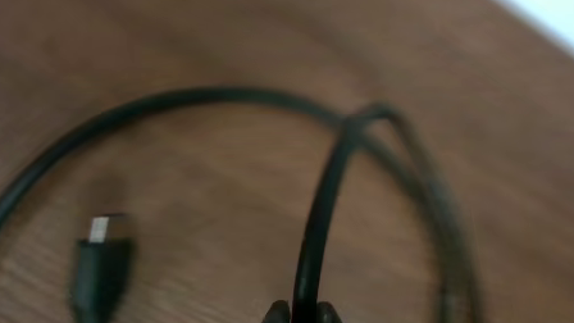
Operator: So how far away from us is the spot at <487, 51> in this picture, in cm? A rough figure will do. Number only.
Robot: 21
Operator: how far away is the spot at <523, 208> from the spot at <487, 51>
In cm, please. A rough figure will do. Number only.
Robot: 8
Operator: What's the camera depth reading for the spot at <259, 303>, in cm? A rough figure will do. Number only.
Robot: 17
Operator: How far is the spot at <85, 164> away from the spot at <259, 303>, in cm? A rough figure will do. Number only.
Robot: 9
Operator: Give me the depth of the spot at <153, 262>. In cm, please. A rough figure will do. Number only.
Robot: 17
Operator: checking depth order, the spot at <523, 208> or the spot at <85, 164> nearer the camera?
Robot: spot at <85, 164>
